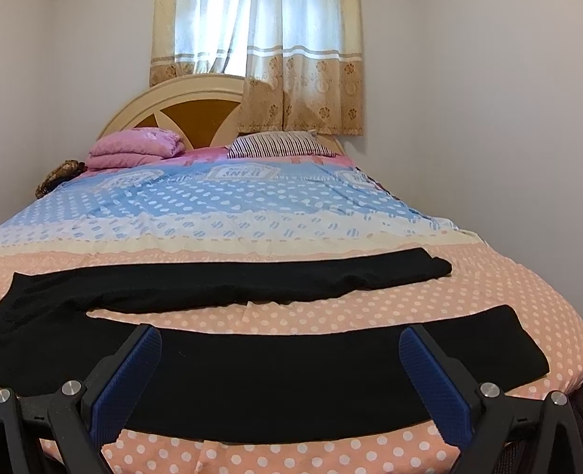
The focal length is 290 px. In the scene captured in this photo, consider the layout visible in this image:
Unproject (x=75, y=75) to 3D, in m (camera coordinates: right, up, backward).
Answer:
(-1.682, 1.303, -1.543)

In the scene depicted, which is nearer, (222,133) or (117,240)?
(117,240)

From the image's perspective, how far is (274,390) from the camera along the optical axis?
260 mm

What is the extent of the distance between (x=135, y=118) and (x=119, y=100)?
23.2 cm

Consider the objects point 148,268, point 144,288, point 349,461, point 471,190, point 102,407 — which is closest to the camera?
point 102,407

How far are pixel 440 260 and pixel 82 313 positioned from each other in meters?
0.599

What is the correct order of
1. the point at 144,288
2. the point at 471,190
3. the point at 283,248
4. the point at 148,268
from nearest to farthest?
the point at 144,288 → the point at 148,268 → the point at 283,248 → the point at 471,190

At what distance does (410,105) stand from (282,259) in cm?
197.5

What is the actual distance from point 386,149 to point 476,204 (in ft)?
2.843

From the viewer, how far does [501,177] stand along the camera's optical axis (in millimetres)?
1183

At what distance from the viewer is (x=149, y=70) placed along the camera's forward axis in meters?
1.652

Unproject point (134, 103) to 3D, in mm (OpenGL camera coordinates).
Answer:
(-1108, 968, -1699)

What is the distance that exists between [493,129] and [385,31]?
1156mm

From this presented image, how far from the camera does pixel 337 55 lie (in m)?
1.717

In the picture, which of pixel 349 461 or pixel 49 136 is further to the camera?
pixel 49 136

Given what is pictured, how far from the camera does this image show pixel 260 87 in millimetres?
1737

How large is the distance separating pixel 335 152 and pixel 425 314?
1.662 metres

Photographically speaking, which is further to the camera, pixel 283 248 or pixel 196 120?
pixel 196 120

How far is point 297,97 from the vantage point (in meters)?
1.780

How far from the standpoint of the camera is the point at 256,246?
602 mm

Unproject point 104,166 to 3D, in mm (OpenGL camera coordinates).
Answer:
(-1110, 434, -1439)

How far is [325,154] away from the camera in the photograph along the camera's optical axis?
1668 mm

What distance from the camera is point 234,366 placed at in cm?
28.8
